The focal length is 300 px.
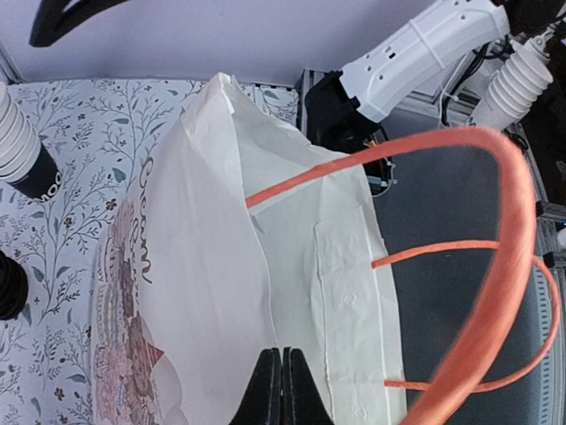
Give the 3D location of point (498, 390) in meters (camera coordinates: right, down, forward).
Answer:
(0.336, 0.282, 0.321)

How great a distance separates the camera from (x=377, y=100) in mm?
294

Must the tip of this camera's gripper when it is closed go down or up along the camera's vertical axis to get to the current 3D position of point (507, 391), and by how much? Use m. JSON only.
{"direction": "down", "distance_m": 0.237}

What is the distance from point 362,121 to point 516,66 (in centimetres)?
34.2

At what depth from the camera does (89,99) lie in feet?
1.530

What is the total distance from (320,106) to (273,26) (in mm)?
242

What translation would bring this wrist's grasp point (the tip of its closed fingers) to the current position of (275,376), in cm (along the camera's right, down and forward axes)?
(-0.2, -0.6, -2.0)

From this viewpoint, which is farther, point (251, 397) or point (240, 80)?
point (240, 80)

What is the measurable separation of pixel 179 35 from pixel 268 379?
1.874ft

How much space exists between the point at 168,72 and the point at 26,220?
1.289ft

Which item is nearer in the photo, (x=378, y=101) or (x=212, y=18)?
(x=378, y=101)

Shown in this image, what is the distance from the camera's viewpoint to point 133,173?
0.412 metres

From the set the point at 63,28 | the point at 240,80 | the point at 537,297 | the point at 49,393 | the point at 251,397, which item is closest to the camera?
the point at 251,397

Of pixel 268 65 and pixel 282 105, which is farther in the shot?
pixel 268 65

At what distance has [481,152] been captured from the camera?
51.4 centimetres

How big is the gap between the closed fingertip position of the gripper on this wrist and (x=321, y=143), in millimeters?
280

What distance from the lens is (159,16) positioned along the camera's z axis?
43.2 cm

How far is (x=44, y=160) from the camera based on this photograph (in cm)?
32.4

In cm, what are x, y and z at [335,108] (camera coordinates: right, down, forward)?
(6.1, -10.9, 31.5)

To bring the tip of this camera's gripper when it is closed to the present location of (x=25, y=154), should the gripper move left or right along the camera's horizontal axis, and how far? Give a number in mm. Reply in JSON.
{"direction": "left", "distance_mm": 319}

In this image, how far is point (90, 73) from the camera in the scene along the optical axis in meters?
0.545

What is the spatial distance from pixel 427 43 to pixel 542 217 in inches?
19.40

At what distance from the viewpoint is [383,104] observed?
0.986ft

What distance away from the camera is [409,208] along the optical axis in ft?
1.428

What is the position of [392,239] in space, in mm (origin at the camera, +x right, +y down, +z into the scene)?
(160, 45, 410)

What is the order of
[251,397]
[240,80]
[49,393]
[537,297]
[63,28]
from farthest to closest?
[240,80] > [537,297] > [49,393] > [63,28] > [251,397]

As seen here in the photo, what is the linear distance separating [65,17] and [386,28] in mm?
497
